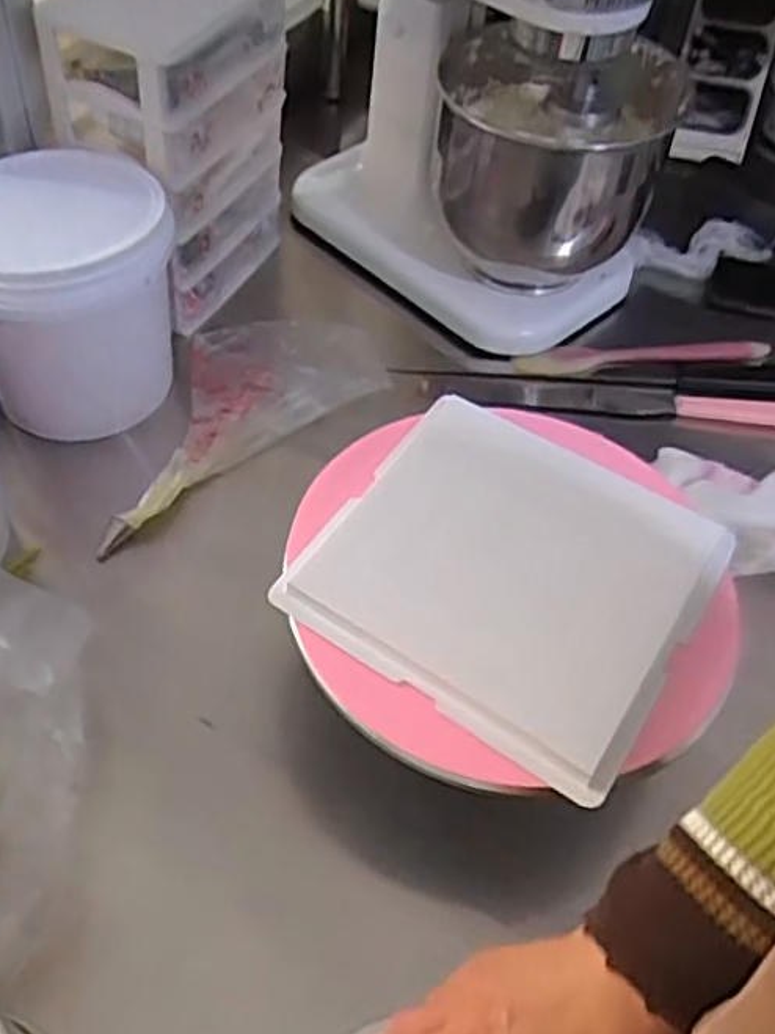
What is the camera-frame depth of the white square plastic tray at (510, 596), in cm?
58.3
